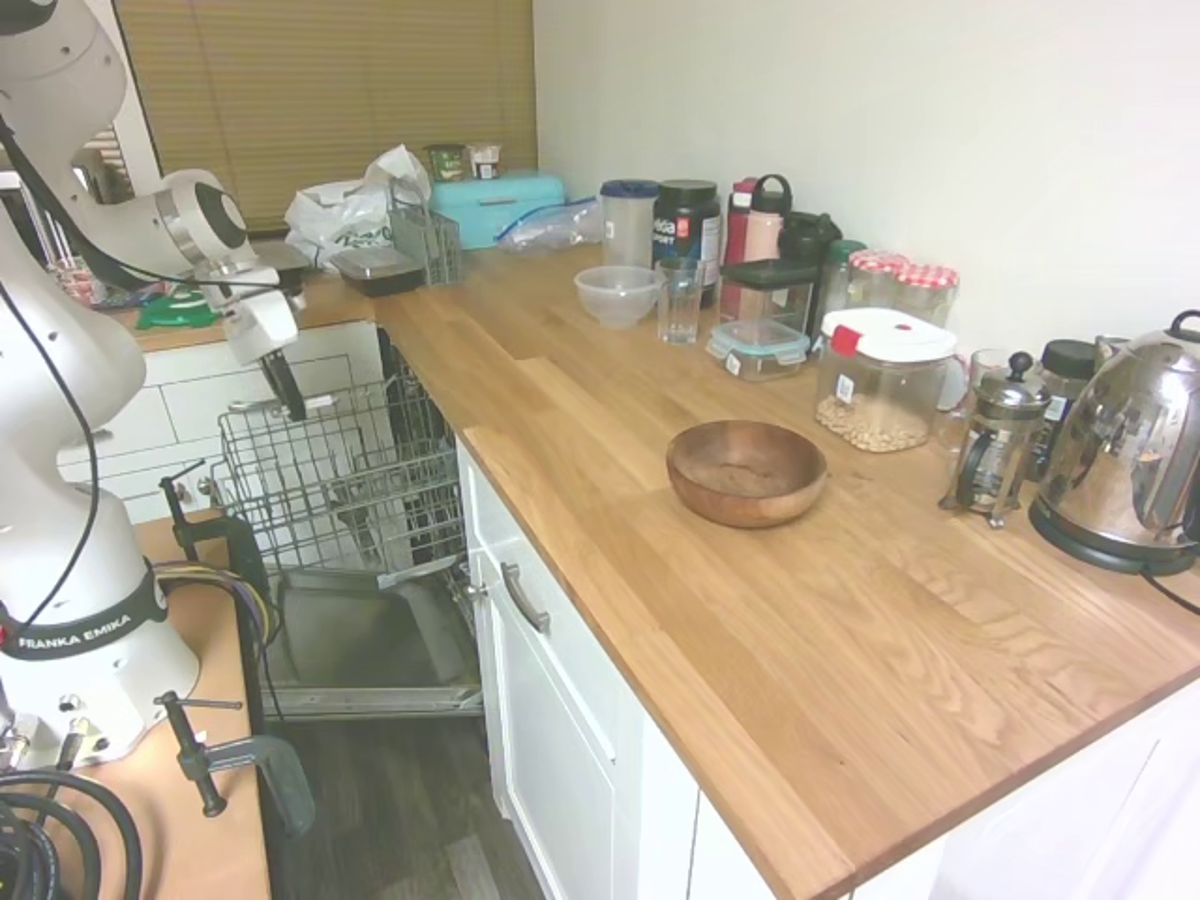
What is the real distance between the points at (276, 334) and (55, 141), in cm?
30.3
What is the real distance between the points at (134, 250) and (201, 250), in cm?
7.1
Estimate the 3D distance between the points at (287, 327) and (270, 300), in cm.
3.9
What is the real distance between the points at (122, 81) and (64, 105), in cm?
6.0
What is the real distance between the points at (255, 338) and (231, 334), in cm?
11.2
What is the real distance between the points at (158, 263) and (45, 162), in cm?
16.3
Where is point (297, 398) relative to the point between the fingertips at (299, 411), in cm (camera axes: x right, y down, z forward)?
0.2, -1.8, -1.2
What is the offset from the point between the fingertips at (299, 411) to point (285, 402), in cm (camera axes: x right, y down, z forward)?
-1.3, -1.3, -1.5
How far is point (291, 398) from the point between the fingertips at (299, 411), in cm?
2.5
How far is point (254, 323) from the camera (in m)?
0.977
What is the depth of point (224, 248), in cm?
91.5
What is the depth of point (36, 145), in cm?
72.2
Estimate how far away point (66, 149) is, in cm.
72.8
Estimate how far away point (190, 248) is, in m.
0.891
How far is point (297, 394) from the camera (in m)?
1.051
